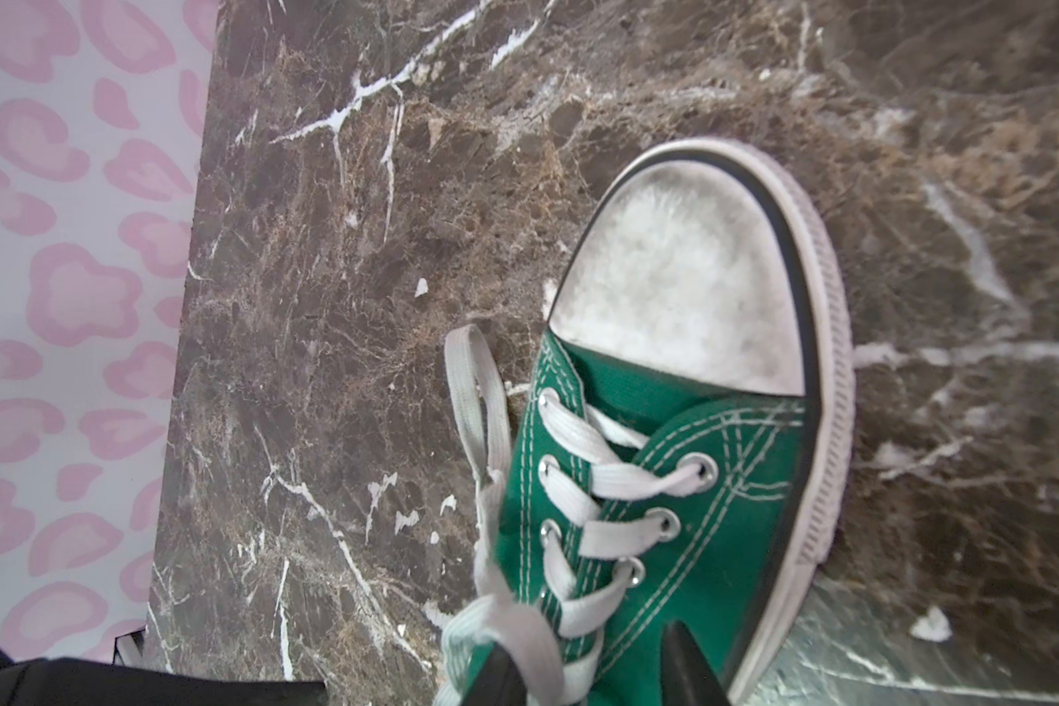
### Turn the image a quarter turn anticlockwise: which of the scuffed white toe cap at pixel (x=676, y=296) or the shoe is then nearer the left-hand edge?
The scuffed white toe cap.

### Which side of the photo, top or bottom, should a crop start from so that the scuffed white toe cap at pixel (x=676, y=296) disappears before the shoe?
Top.

